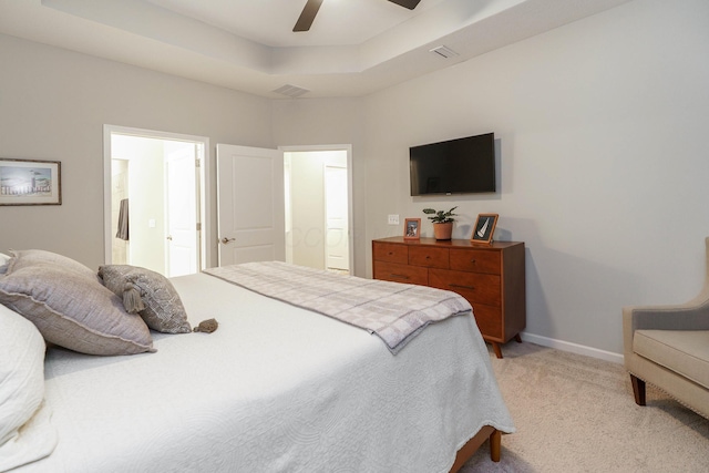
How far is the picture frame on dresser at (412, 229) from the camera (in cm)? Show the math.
Opposite edges: (412, 218), (412, 240)
Physical size ~ 23.4 cm
Size in the image = 240 - 218 = 22 px
Focal length ~ 370 px
Distance from the camera = focal length * physical size / size in the image = 370 * 23.4 / 22 = 393.5 cm
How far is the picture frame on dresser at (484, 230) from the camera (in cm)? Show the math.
Opposite edges: (488, 213), (480, 244)
Physical size ~ 28.6 cm
Size in the image = sqrt((488 - 480)**2 + (244 - 213)**2) = 32 px
Distance from the camera = focal length * physical size / size in the image = 370 * 28.6 / 32 = 330.7 cm
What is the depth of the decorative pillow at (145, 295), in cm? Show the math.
Opposite edges: (104, 265), (190, 332)
Physical size ~ 38.6 cm
Size in the image = sqrt((190 - 104)**2 + (332 - 265)**2) = 109 px
Distance from the camera = focal length * physical size / size in the image = 370 * 38.6 / 109 = 131.0 cm
